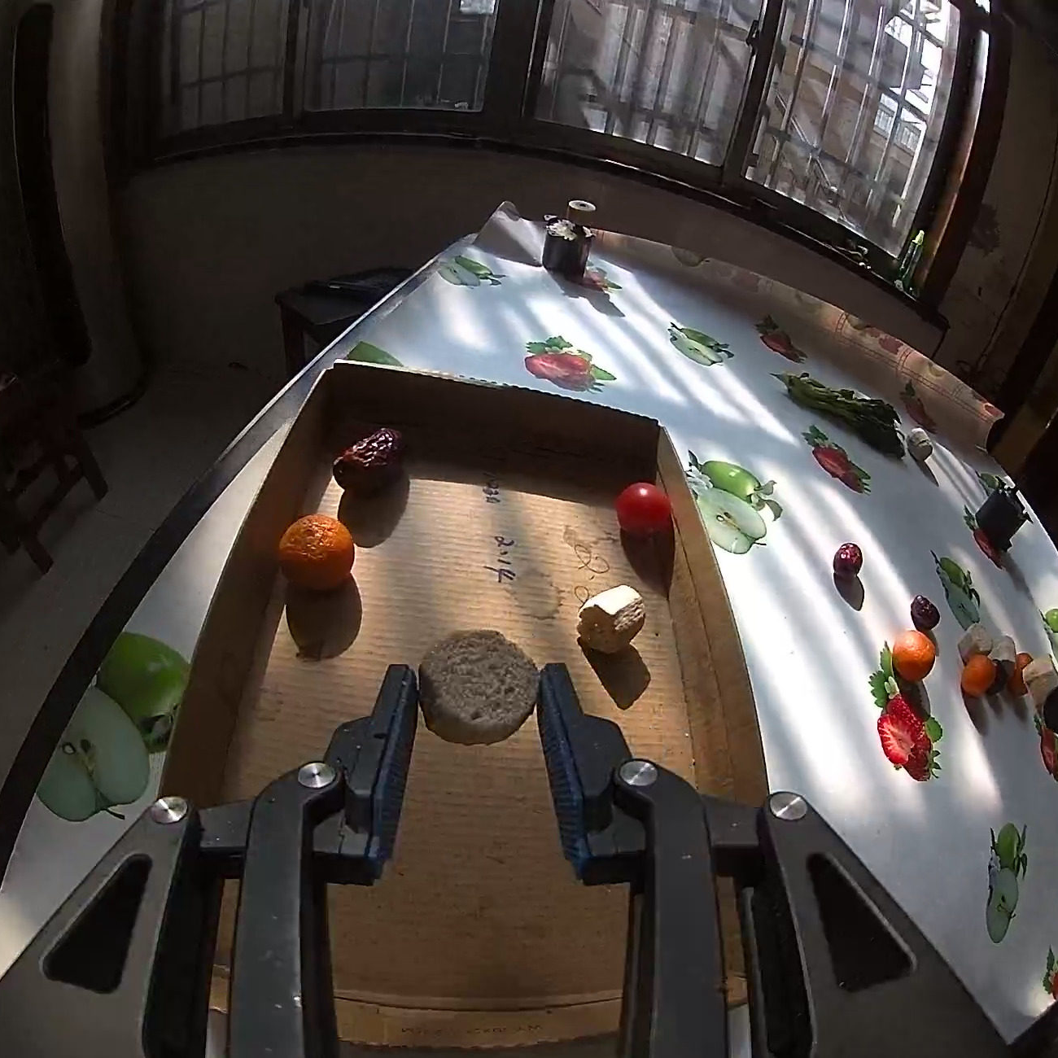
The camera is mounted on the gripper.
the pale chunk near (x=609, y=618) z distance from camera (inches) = 8.0
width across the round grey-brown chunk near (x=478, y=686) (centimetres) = 2.7
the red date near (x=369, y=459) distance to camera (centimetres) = 23.7
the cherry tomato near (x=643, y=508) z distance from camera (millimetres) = 251
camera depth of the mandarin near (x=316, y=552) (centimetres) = 19.8
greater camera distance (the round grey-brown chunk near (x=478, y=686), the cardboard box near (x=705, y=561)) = cardboard box
